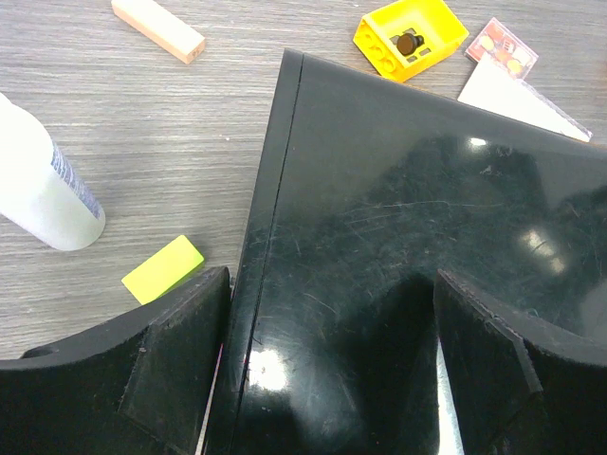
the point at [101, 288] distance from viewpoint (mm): 299
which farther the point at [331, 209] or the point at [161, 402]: point at [331, 209]
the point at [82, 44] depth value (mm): 349
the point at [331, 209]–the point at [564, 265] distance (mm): 101
